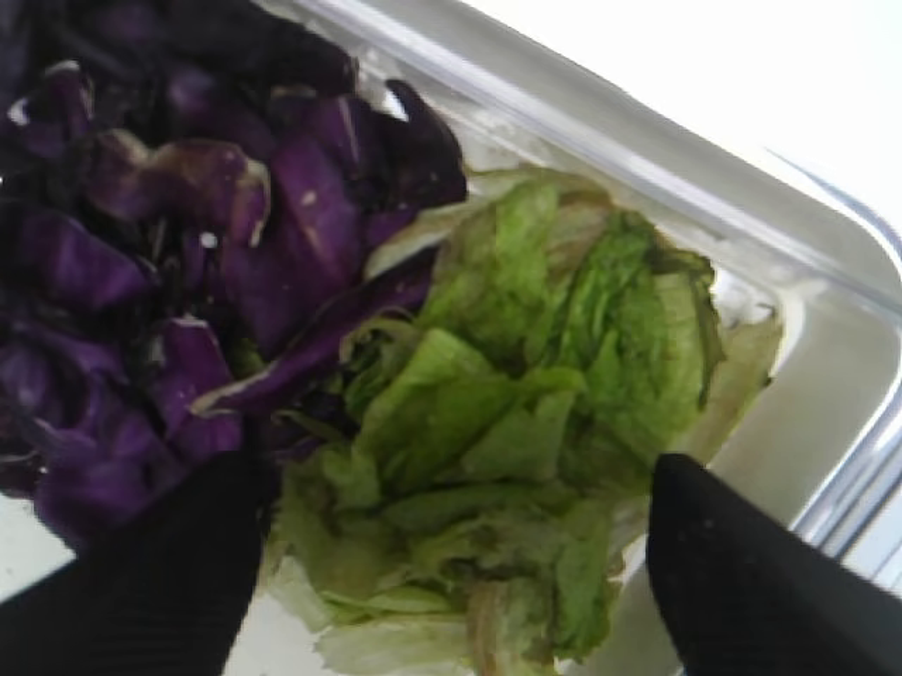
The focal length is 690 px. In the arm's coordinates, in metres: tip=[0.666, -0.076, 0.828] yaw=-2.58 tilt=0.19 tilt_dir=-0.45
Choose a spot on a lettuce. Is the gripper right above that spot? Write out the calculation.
Lettuce: pixel (536, 423)
Spot straight below the gripper: (457, 491)
Error right in the image ≈ 0.014 m
Error up in the image ≈ 0.016 m
Image right, in the arm's axes = (cos(yaw), sin(yaw)) = (cos(-2.58), sin(-2.58)) = (-0.846, -0.533)
Image up, in the arm's axes = (-sin(yaw), cos(yaw)) = (0.533, -0.846)
Move = error right · image right + error up · image up = 0.014 · (-0.846, -0.533) + 0.016 · (0.533, -0.846) = (-0.003, -0.021) m
New position = tip + move = (0.666, -0.076) + (-0.003, -0.021) = (0.663, -0.097) m
Length of the move = √((-0.003)² + (-0.021)²) = 0.021 m
Lined up (within 0.02 m)? 0.021 ≥ 0.02, so no
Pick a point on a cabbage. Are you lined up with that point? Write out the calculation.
Cabbage: pixel (171, 283)
Spot straight below the gripper: (457, 491)
Error right in the image ≈ -0.062 m
Error up in the image ≈ 0.033 m
Image right, in the arm's axes = (cos(yaw), sin(yaw)) = (cos(-2.58), sin(-2.58)) = (-0.846, -0.533)
Image up, in the arm's axes = (-sin(yaw), cos(yaw)) = (0.533, -0.846)
Move = error right · image right + error up · image up = -0.062 · (-0.846, -0.533) + 0.033 · (0.533, -0.846) = (0.070, 0.005) m
New position = tip + move = (0.666, -0.076) + (0.070, 0.005) = (0.736, -0.071) m
Length of the move = √(0.070² + 0.005²) = 0.070 m
Lined up (within 0.02 m)? 0.070 ≥ 0.02, so no
